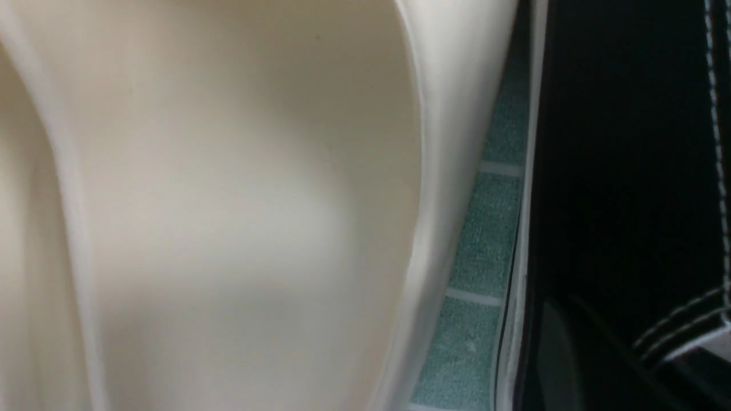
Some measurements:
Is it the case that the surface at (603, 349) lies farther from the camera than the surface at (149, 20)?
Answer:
no
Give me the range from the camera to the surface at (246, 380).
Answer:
about 15.7 cm
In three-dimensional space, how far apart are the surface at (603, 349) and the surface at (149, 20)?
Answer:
about 12.5 cm
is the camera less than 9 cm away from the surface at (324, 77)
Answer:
no
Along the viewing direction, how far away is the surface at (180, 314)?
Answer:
about 15.1 cm
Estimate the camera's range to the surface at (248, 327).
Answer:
about 15.4 cm
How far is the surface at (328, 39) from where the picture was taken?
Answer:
about 13.7 cm
